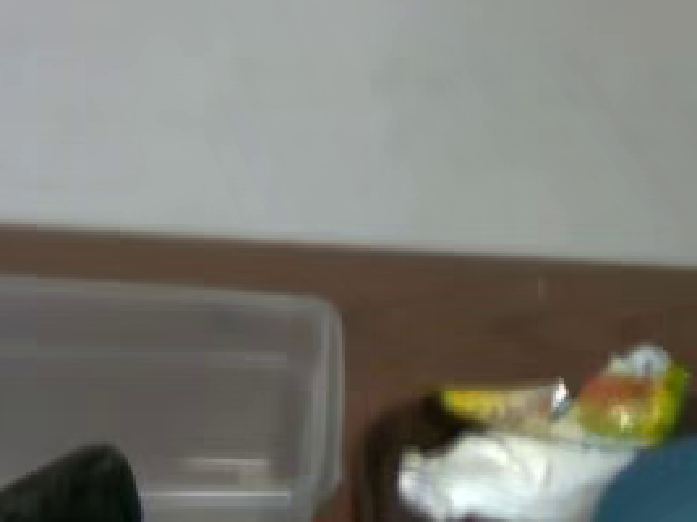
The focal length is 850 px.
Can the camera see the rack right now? Nope.
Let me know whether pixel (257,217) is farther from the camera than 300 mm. Yep.
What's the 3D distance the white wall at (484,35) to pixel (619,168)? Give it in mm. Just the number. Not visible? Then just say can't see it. 159
